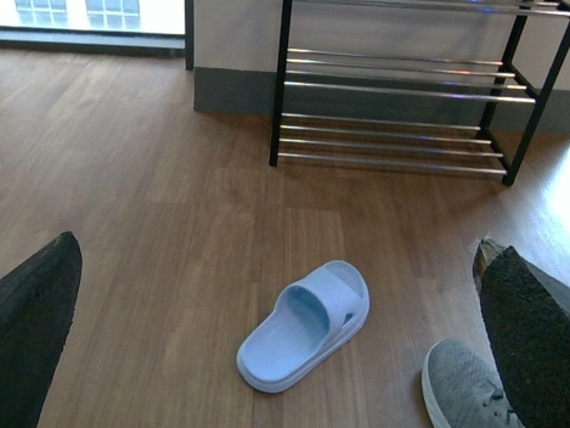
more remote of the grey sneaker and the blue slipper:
The blue slipper.
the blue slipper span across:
9.7 cm.
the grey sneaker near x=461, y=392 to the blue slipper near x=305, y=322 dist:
19.6 cm.
